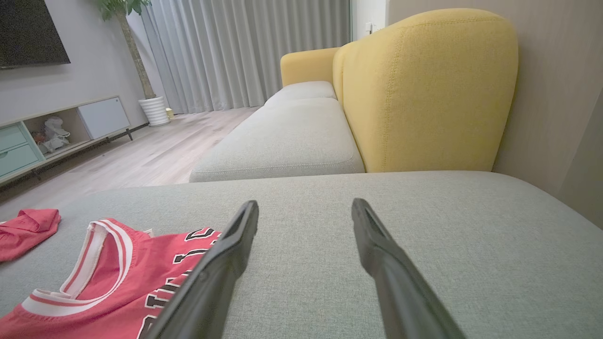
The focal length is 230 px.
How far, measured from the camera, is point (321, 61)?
2.619 meters

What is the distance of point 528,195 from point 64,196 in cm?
230.1

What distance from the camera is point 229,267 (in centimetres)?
7.7

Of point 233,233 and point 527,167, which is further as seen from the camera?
point 527,167

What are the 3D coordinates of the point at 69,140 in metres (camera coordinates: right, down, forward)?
(-2.302, -0.475, 2.199)

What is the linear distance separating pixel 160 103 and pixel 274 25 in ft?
6.465

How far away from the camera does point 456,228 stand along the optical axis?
1.048 ft

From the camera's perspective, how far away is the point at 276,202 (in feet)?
1.384

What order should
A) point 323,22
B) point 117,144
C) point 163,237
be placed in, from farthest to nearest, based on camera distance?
point 323,22, point 117,144, point 163,237

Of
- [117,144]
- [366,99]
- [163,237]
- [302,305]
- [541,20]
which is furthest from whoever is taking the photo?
[117,144]

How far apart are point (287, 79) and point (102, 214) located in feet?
8.952

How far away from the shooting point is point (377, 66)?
588mm

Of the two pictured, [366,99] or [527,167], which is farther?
[366,99]

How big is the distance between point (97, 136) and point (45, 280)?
8.661ft

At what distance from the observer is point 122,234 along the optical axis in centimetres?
29.6

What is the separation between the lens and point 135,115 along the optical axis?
315.1cm

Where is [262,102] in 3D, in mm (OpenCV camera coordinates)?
(-646, -1411, 3809)

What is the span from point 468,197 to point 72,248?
0.670m

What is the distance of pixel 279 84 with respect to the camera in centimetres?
368.4

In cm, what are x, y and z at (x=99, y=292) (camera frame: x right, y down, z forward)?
(-24.2, 12.4, 26.8)

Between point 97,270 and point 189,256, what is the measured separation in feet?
0.434

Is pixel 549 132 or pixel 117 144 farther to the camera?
pixel 117 144

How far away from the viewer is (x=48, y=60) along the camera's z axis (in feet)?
6.649
